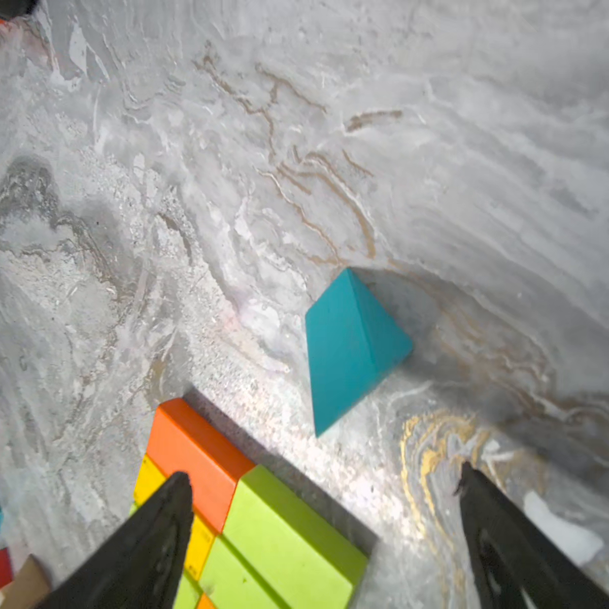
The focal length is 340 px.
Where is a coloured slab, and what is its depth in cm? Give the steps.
Location: (307, 561)
Edge pixels: (262, 577), (318, 515)
Apparent size = sqrt((318 - 262)^2 + (577 - 515)^2) = 84 px
True size ≈ 3.4 cm
Depth = focal length * true size / apparent size = 340 * 3.4 / 84 = 13.8 cm
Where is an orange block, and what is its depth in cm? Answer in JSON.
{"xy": [189, 447], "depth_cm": 16.1}
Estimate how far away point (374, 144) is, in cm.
13.1
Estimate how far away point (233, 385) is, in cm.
16.6
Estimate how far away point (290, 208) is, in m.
0.149
